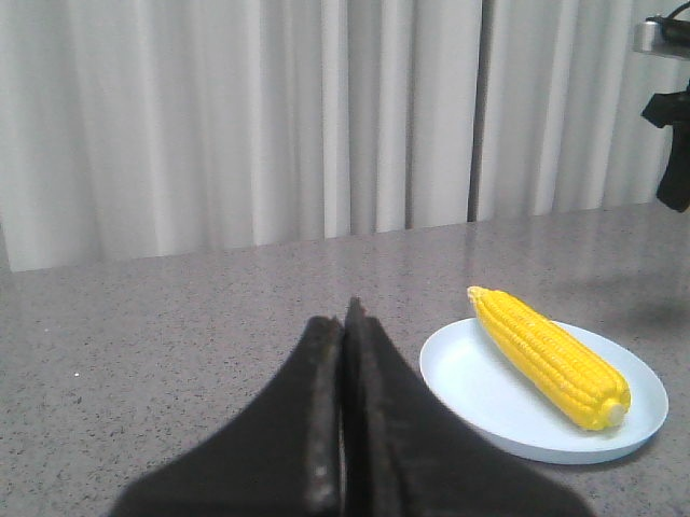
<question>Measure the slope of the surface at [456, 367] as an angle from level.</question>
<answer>About 9 deg</answer>
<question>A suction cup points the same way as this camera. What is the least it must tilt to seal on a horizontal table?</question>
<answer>About 69 deg</answer>
